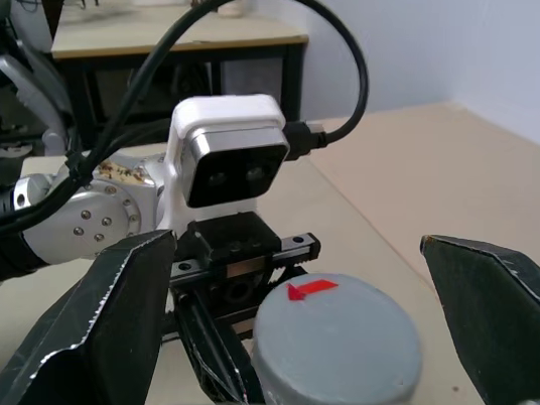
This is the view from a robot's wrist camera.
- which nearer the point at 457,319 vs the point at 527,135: the point at 457,319
